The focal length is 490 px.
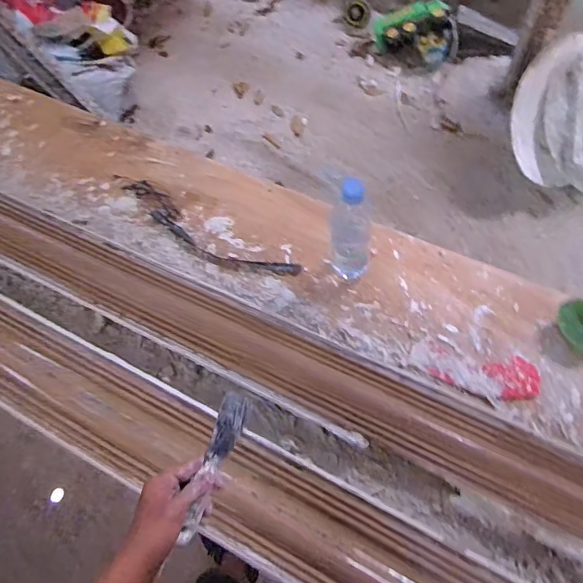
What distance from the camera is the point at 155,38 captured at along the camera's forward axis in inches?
97.74

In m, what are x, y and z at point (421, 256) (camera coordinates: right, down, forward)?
(0.238, -0.063, 0.908)

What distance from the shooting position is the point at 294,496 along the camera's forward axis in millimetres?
720

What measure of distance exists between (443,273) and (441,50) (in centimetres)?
168.9

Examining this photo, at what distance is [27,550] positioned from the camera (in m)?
1.512

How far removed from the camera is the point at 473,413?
2.411ft

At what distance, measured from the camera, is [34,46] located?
191.4cm

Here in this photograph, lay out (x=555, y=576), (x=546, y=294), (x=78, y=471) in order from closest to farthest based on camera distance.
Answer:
(x=555, y=576), (x=546, y=294), (x=78, y=471)

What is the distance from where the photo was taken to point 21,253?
98.5 centimetres

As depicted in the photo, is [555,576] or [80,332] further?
[80,332]

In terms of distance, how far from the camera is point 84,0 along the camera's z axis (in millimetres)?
2360

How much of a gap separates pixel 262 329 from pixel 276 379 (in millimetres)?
98

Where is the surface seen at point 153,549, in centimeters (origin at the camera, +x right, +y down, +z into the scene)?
(-13.9, 26.0, 49.5)

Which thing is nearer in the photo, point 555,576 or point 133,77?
point 555,576

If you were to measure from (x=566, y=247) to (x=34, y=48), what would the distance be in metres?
2.174

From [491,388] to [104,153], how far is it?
36.32 inches

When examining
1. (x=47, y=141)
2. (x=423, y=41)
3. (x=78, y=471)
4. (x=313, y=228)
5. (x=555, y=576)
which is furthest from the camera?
(x=423, y=41)

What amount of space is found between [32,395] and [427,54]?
6.973ft

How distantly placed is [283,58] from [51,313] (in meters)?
1.969

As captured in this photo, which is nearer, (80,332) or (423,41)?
(80,332)

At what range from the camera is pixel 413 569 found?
67.2 cm

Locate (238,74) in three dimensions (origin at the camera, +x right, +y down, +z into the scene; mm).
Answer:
(-261, -1065, 2435)

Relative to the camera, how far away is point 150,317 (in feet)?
2.916
